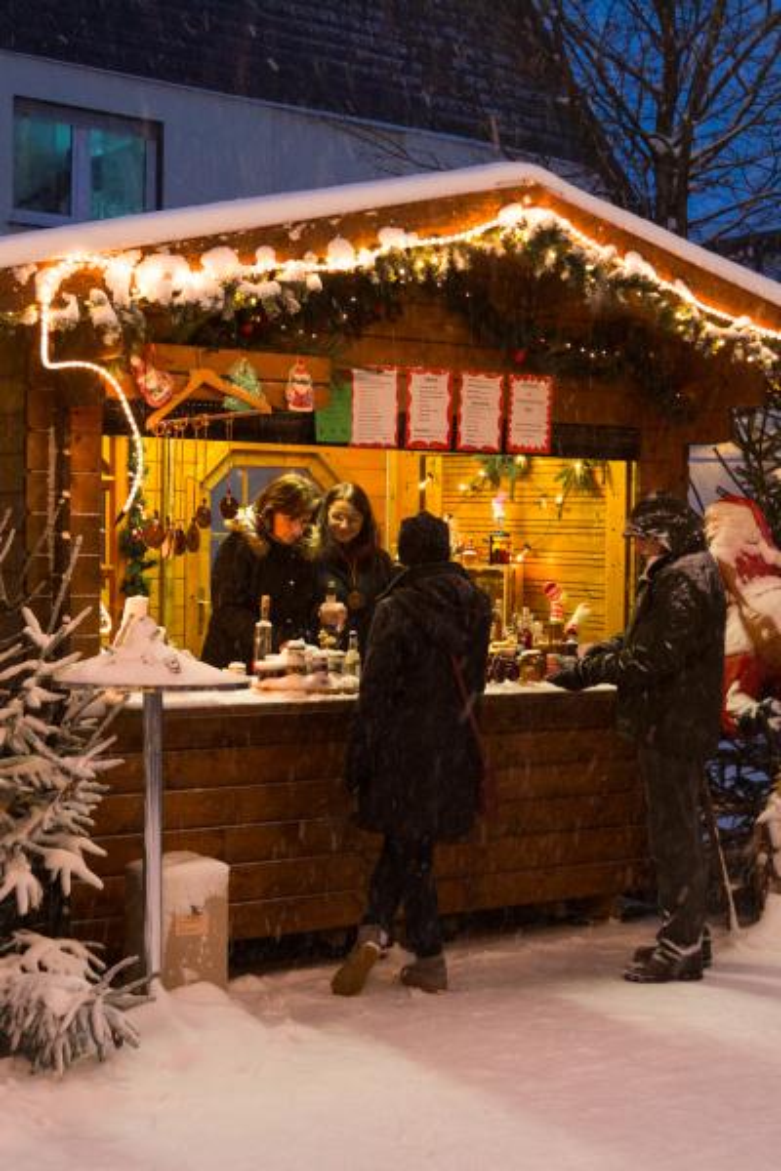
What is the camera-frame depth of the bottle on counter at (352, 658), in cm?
811.7
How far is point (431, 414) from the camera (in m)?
8.383
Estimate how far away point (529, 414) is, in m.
8.758
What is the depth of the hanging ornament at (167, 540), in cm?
820.3
